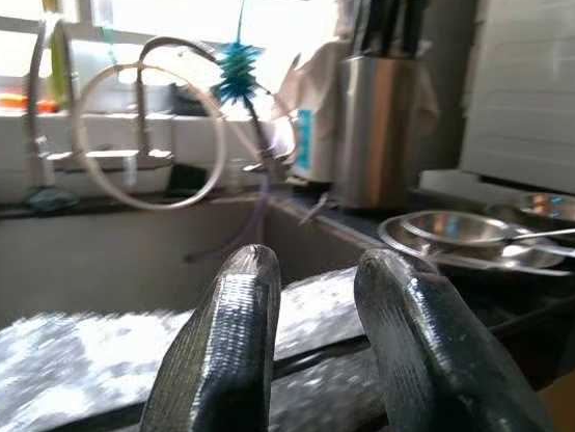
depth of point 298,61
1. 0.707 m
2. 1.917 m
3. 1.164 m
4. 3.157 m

1

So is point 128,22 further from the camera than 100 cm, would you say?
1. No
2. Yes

1

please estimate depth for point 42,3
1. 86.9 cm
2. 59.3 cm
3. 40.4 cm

2

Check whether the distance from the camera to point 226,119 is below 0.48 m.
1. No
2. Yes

1

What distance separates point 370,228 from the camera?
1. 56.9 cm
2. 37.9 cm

1

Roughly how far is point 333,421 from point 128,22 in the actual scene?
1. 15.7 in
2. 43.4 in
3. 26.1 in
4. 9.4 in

3

